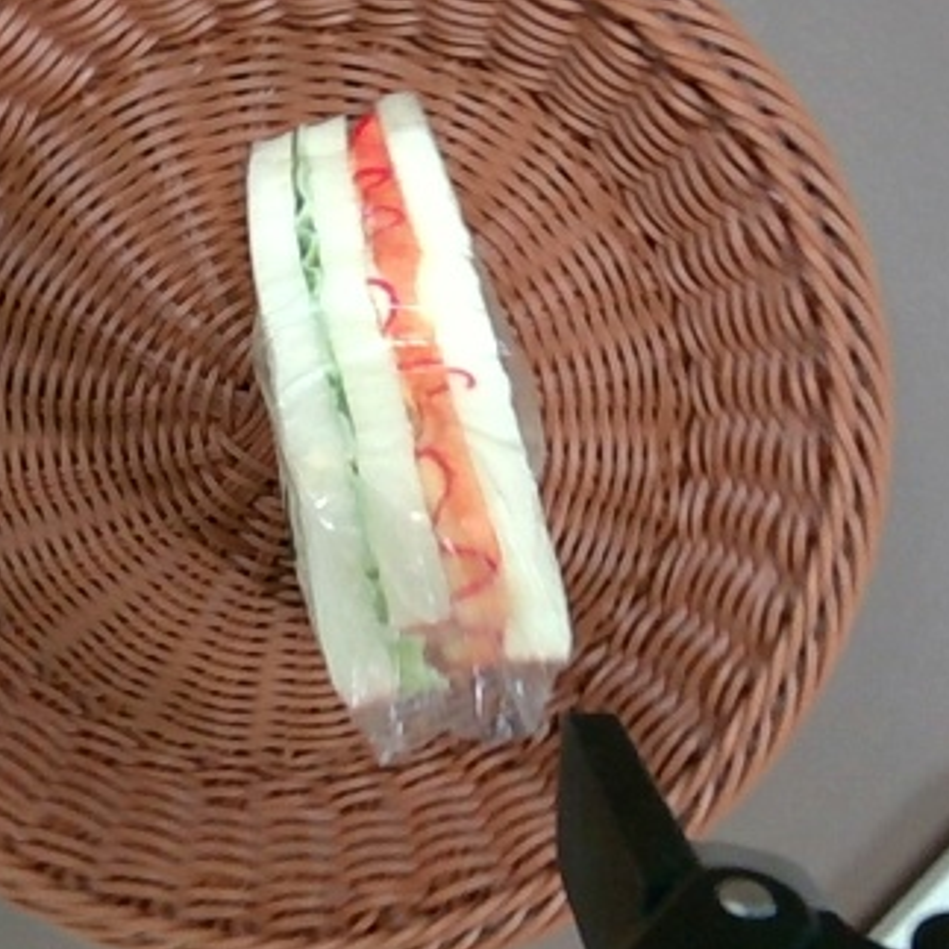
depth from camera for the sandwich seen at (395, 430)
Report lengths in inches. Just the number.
9
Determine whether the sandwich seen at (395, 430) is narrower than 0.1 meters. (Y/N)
Y
